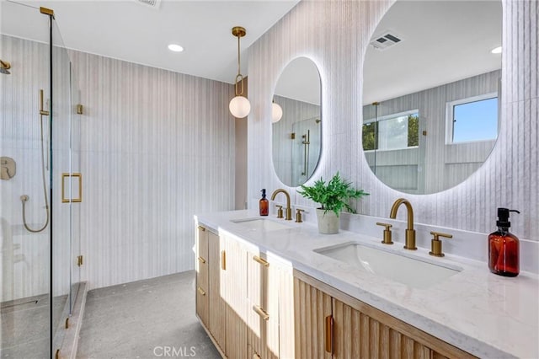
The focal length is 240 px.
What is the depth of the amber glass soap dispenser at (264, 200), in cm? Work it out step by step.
Edges: (264, 188), (264, 216)
Physical span ≈ 23.7 cm
Span in the image = 216 - 188 = 28 px
Distance = focal length × physical span / span in the image = 240 × 23.7 / 28 = 203.1 cm
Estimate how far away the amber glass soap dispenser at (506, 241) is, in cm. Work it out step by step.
Edges: (503, 207), (503, 275)
Physical span ≈ 22.3 cm
Span in the image = 275 - 207 = 68 px
Distance = focal length × physical span / span in the image = 240 × 22.3 / 68 = 78.7 cm
